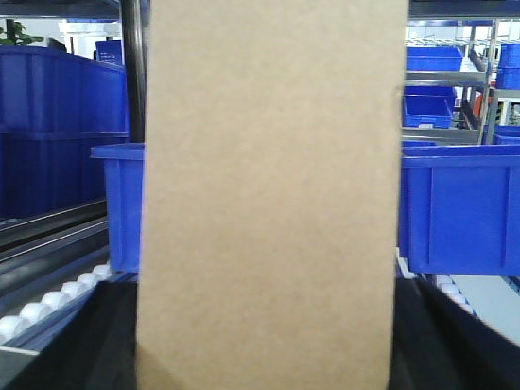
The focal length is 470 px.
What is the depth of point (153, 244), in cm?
8.8
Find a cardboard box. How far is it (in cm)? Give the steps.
Position in the image: (269, 199)
Opposite edges: (145, 192), (397, 203)
Span in the image = √((397 - 145)² + (203 - 192)²) = 252 px
True span ≈ 4.7 cm
Depth = focal length · true span / span in the image = 470 · 4.7 / 252 = 8.8 cm
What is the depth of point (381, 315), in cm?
8.6
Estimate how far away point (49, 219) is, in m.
0.84
